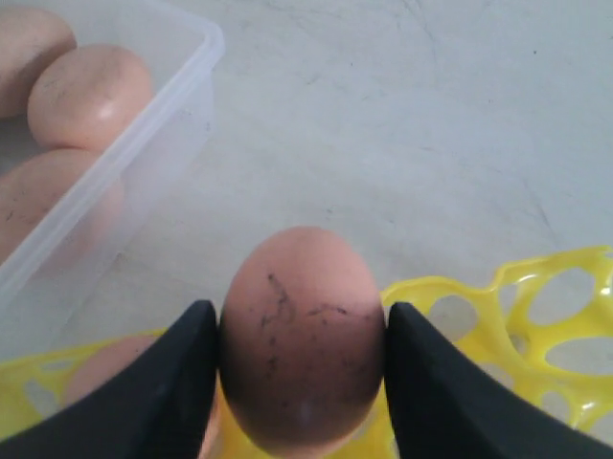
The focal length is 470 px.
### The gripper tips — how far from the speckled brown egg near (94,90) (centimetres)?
13.5 cm

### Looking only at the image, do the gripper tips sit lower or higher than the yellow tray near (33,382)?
higher

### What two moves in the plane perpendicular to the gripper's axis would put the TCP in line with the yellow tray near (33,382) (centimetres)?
left: 9.5 cm, down: 4.4 cm

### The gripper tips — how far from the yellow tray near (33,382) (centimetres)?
11.0 cm

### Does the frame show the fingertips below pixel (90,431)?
no

